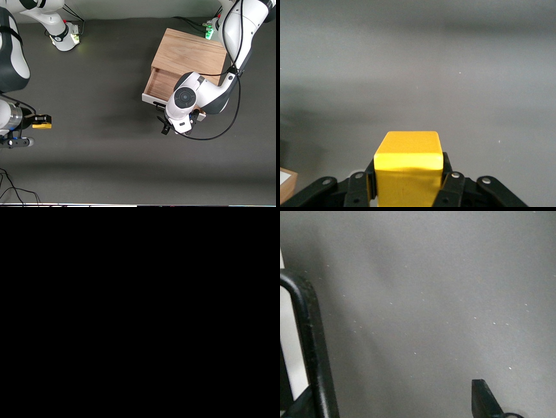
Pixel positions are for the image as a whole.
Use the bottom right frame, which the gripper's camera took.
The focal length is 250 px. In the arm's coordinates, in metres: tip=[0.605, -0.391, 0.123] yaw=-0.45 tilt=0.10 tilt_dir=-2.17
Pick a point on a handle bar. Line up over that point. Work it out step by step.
Handle bar: at (312, 358)
Where the gripper would land: (409, 334)
Error right in the picture ≈ -0.040 m
Error up in the picture ≈ 0.042 m, ignoring height (the point only appears below the landing spot because of the viewpoint)
Picture right, in the arm's axes = (cos(yaw), sin(yaw)) = (cos(-0.45), sin(-0.45)) = (0.900, -0.435)
Picture up, in the arm's axes = (-sin(yaw), cos(yaw)) = (0.435, 0.900)
Move = error right × picture right + error up × picture up = -0.040 × (0.900, -0.435) + 0.042 × (0.435, 0.900) = (-0.018, 0.055) m
New position = tip + move = (0.605, -0.391) + (-0.018, 0.055) = (0.587, -0.336) m
Length of the move = √((-0.018)² + 0.055²) = 0.058 m
Lined up before moving (within 0.02 m)? 0.058 ≥ 0.02, so no
